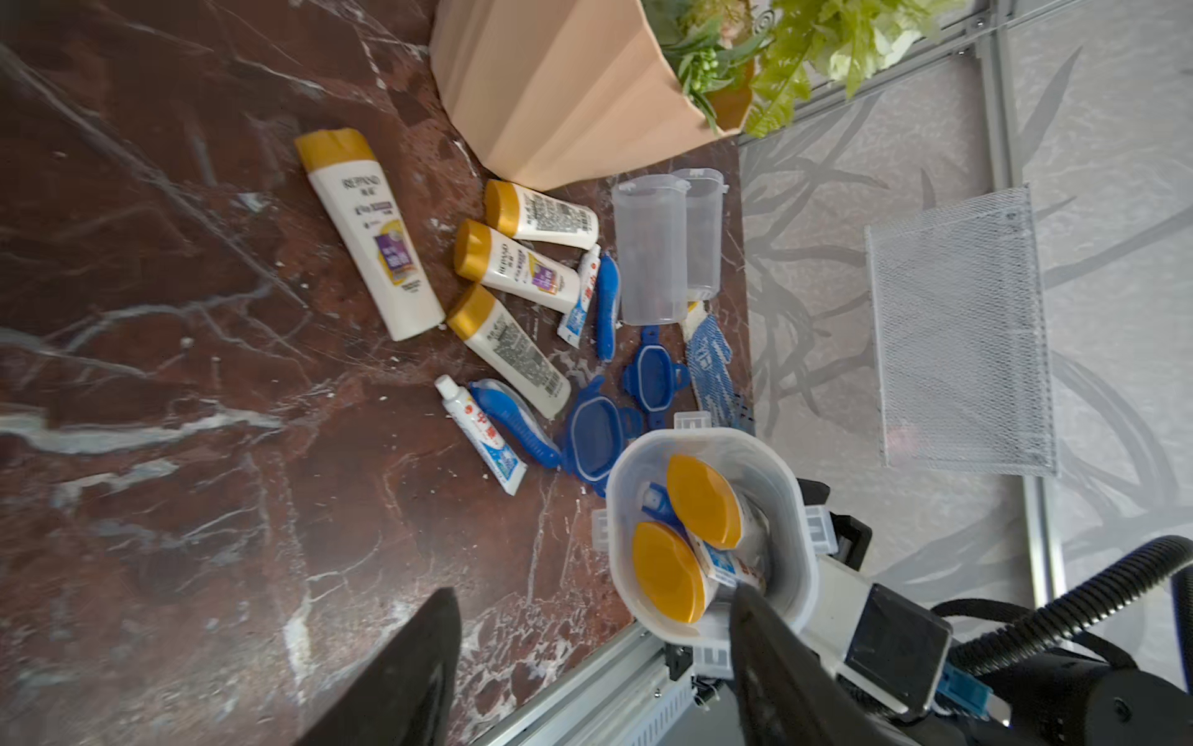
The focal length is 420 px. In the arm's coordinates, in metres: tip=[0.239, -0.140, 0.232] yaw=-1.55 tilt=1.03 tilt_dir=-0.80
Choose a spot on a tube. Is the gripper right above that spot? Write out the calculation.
Tube: at (345, 174)
Going straight down, the gripper lands at: (290, 509)
Error right in the picture ≈ 0.004 m
Error up in the picture ≈ 0.180 m
Picture right, in the arm's axes = (cos(yaw), sin(yaw)) = (cos(-1.55), sin(-1.55)) = (0.021, -1.000)
Picture up, in the arm's axes = (-sin(yaw), cos(yaw)) = (1.000, 0.021)
Move = error right · picture right + error up · picture up = 0.004 · (0.021, -1.000) + 0.180 · (1.000, 0.021) = (0.180, 0.000) m
New position = tip + move = (0.239, -0.140) + (0.180, 0.000) = (0.419, -0.140) m
Length of the move = √(0.180² + 0.000²) = 0.180 m
Lined up (within 0.02 m)? 0.180 ≥ 0.02, so no
